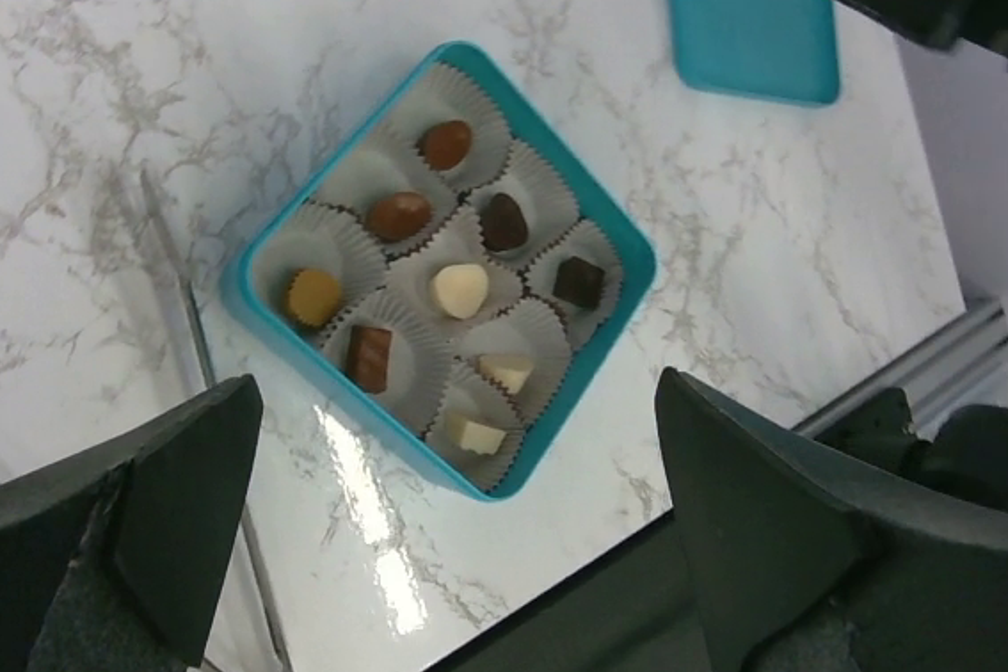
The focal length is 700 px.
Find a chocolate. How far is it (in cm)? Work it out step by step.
Location: (505, 224)
Edges: (499, 194), (508, 249)
Size in the image = √((508 − 499)² + (249 − 194)²) = 56 px
True size ≈ 3.3 cm
Depth = focal length × true size / size in the image = 700 × 3.3 / 56 = 41.2 cm
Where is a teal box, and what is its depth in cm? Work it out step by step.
Location: (470, 59)
Edges: (331, 158), (580, 395)
Size in the image = √((580 − 331)² + (395 − 158)²) = 344 px
True size ≈ 18.7 cm
Depth = focal length × true size / size in the image = 700 × 18.7 / 344 = 38.1 cm
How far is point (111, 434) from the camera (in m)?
0.327
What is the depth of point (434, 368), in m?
0.384
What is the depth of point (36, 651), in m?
0.072
